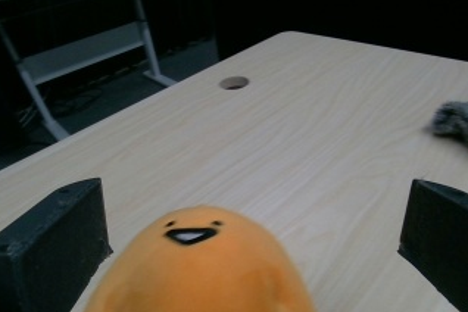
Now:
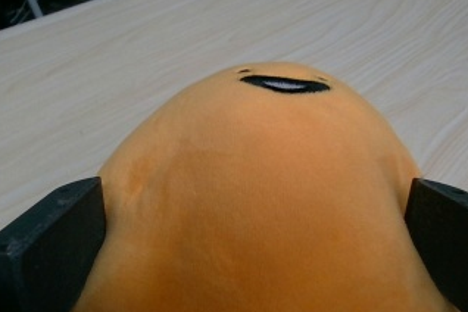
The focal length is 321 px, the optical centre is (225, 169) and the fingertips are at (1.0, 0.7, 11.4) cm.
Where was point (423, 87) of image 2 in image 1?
[346, 177]
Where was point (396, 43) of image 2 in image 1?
[328, 139]
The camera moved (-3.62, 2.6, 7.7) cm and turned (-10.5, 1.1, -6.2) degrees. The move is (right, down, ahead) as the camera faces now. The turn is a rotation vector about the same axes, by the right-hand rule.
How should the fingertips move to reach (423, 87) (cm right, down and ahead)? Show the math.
Match in image 1: (346, 177)
Lens distortion: small
Without the rotation = (346, 177) rotated by (10.5, -1.1, 6.2) degrees = (342, 131)
Disparity in x = 342 − 423 = -81 px
Pixels from centre = 342 − 225 = 117 px
Depth = (focal length × move right − pixels from centre × move ahead) / disparity = (321 × (-3.62) − 117 × 7.7) / (-81) = (-1162.02 − 900.9) / (-81) = -2062.92 / (-81) = 25.5 cm
Right of the camera ≈ 15.9 cm
Down from the camera ≈ -6.6 cm
Offset = (right, down, depth) − fingertips = (15.9, -6.6, 25.5) − (1.0, 0.7, 11.4) = (14.9, -7.3, 14.1) cm
Between the fingers? no
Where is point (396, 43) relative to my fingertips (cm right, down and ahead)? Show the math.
Match in image 1: (328, 139)
Lens distortion: small
Without the rotation = (328, 139) rotated by (10.5, -1.1, 6.2) degrees = (330, 90)
Disparity in x = 330 − 396 = -66 px
Pixels from centre = 330 − 225 = 105 px
Depth = (focal length × move right − pixels from centre × move ahead) / disparity = (321 × (-3.62) − 105 × 7.7) / (-66) = (-1162.02 − 808.5) / (-66) = -1970.52 / (-66) = 29.9 cm
Right of the camera ≈ 16.2 cm
Down from the camera ≈ -11.9 cm
Offset = (right, down, depth) − fingertips = (16.2, -11.9, 29.9) − (1.0, 0.7, 11.4) = (15.2, -12.6, 18.5) cm
Between the fingers? no
